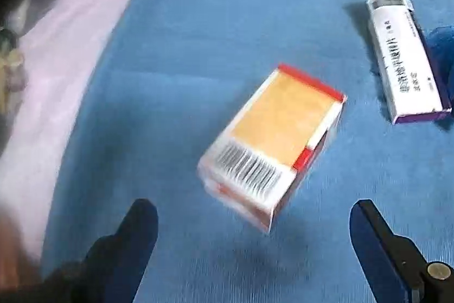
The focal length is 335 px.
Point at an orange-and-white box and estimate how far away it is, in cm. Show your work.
Position in the image: (274, 137)
Edge pixels: (233, 118), (309, 166)
Size in pixels = sqrt((309 - 233)^2 + (166 - 118)^2) = 90 px
Physical size ≈ 5.0 cm
Depth = focal length * physical size / size in pixels = 335 * 5.0 / 90 = 18.6 cm
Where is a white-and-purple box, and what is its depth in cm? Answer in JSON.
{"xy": [407, 61], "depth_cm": 23.1}
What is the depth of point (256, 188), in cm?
16.6
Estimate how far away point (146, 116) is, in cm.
24.7
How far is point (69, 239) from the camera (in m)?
0.197
